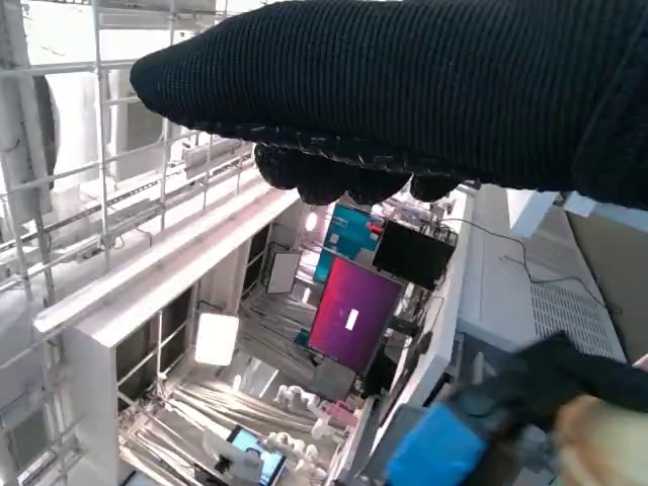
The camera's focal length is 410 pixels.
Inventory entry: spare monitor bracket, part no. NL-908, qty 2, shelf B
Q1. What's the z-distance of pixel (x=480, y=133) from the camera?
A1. The camera sees pixel (x=480, y=133) at a depth of 60 mm.

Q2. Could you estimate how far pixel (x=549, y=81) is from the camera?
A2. The depth of pixel (x=549, y=81) is 55 mm.

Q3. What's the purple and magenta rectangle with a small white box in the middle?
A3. It's a monitor that's switched on.

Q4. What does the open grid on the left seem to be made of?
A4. White metal wire

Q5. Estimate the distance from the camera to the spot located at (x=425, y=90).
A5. In this image, the depth of the spot located at (x=425, y=90) is roughly 61 mm.

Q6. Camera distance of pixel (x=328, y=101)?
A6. The range from the camera to pixel (x=328, y=101) is 66 mm.

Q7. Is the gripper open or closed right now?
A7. It looks open, with a gap between the dark upper finger and the blurry parts at the lower right.

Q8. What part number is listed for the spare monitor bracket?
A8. NL-908

